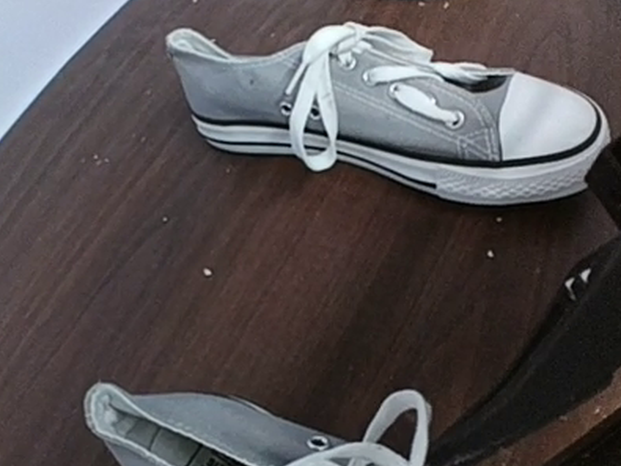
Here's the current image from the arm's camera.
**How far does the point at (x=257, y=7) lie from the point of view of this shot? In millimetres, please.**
435 millimeters.

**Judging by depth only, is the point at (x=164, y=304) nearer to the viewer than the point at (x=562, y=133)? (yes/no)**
No.

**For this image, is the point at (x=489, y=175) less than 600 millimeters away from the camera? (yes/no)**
Yes.

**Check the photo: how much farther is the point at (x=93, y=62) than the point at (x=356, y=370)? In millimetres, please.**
216 millimeters.

